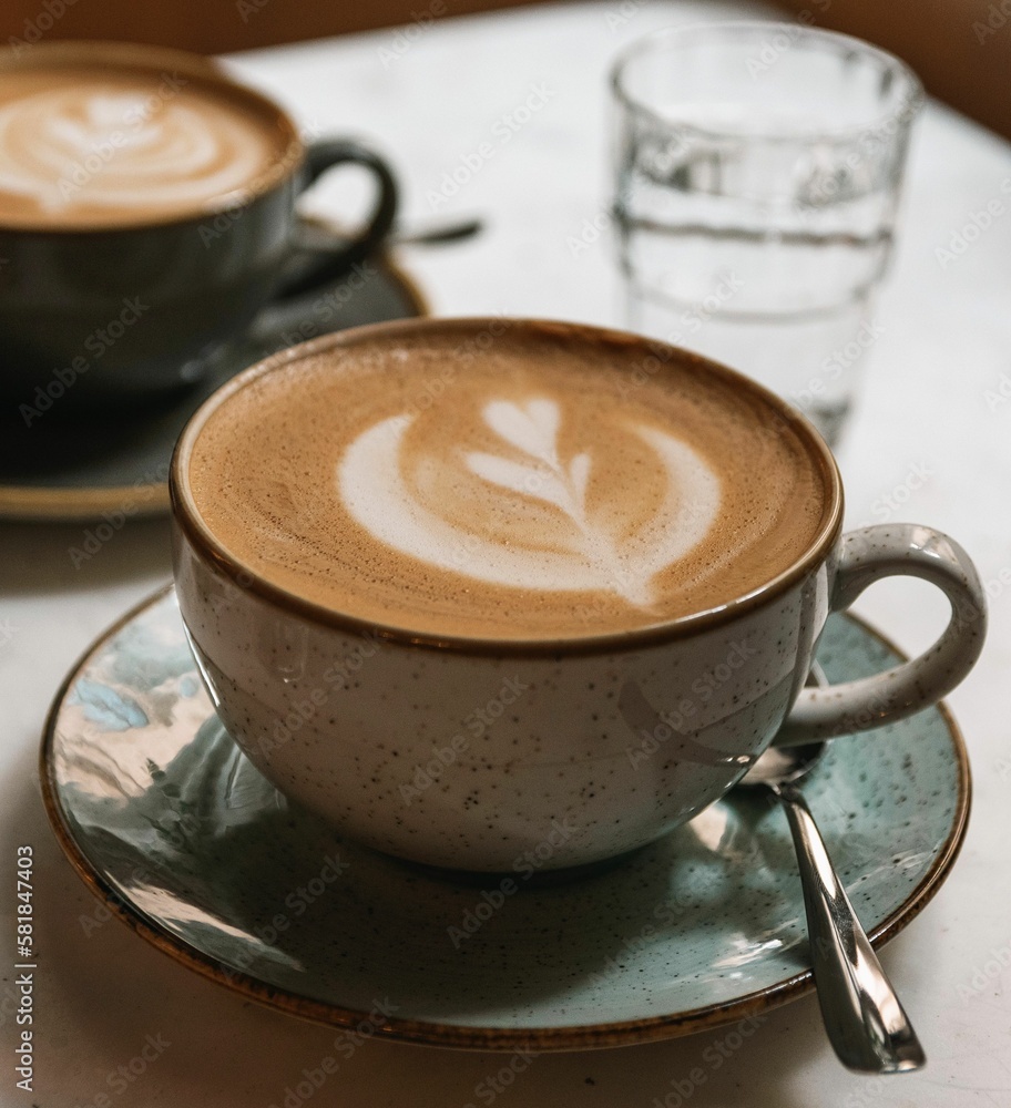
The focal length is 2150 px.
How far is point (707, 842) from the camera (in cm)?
37.6
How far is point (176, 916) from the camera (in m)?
0.342
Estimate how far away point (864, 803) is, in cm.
37.9
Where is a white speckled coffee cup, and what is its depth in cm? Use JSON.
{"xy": [542, 701], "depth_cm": 32.7}
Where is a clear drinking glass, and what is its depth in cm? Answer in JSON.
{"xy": [761, 198], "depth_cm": 55.1}
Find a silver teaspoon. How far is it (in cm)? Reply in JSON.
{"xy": [839, 936], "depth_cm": 33.7}
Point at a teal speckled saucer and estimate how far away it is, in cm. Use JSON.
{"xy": [475, 935], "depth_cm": 35.3}
